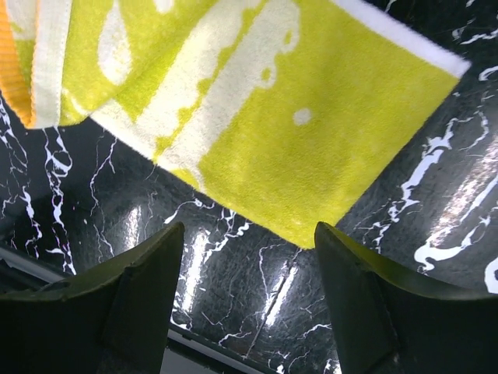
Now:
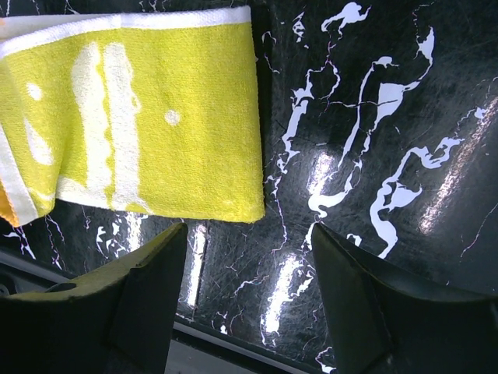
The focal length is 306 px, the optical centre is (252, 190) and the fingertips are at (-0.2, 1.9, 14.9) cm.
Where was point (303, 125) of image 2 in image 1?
[431, 174]
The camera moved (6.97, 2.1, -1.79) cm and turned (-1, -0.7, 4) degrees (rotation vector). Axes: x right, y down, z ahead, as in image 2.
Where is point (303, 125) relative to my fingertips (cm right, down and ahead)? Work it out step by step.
In image 1: (431, 174)
Lens distortion: small
Without the rotation = (431, 174) rotated by (1, 0.7, -4) degrees = (435, 156)
Shift in x = 435 - 303 = 132 px
Pixels from centre = 435 - 252 = 183 px
Depth = (focal length × move right - pixels from centre × move ahead) / shift = (306 × 6.97 - 183 × (-1.79)) / 132 = (2132.82 - (-327.57)) / 132 = 2460.39 / 132 = 18.6 cm
Right of the camera = (x - centre x) × depth / focal length = (303 - 252) × 18.6 / 306 = 3.1 cm
Down from the camera = (y - centre y) × depth / focal length = (125 - 190) × 18.6 / 306 = -4.0 cm
Offset = (right, down, depth) - fingertips = (3.1, -4.0, 18.6) - (-0.2, 1.9, 14.9) = (3.3, -5.9, 3.7) cm
Is that point where the fingertips would close? no
